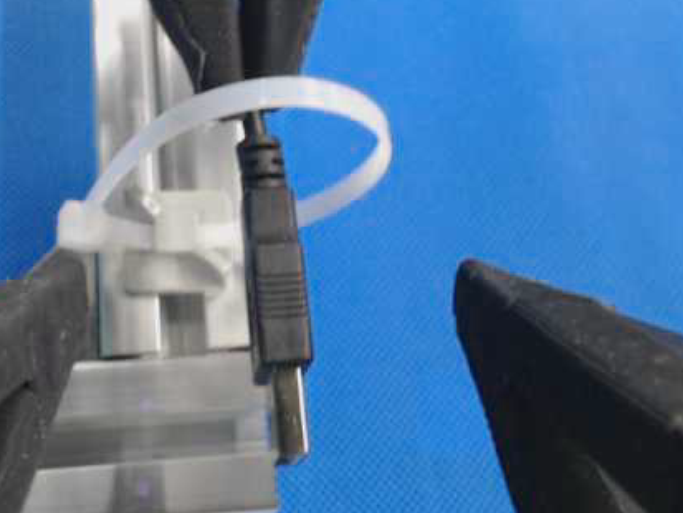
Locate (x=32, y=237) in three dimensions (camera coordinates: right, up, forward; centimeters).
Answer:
(-6.5, 0.4, 21.7)

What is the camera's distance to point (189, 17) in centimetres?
14.8

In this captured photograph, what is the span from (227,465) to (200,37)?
0.074 meters

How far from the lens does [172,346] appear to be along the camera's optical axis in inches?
7.41

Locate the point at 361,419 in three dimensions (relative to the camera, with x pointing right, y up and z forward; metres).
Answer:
(0.004, -0.033, 0.214)

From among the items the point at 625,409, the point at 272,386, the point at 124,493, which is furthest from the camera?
the point at 124,493

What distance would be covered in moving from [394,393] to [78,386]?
6.7 centimetres

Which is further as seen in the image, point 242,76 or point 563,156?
point 563,156

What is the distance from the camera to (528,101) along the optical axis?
0.251 meters

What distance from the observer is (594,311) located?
0.122m

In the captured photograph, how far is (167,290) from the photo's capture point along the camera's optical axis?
188 millimetres

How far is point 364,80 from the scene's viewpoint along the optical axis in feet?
0.807

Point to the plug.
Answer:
[281, 293]

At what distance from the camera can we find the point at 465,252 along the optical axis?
0.232 meters

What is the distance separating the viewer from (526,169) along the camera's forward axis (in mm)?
243

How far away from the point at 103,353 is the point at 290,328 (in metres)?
0.055

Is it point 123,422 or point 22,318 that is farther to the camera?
point 123,422

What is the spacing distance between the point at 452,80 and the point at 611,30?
0.044 metres
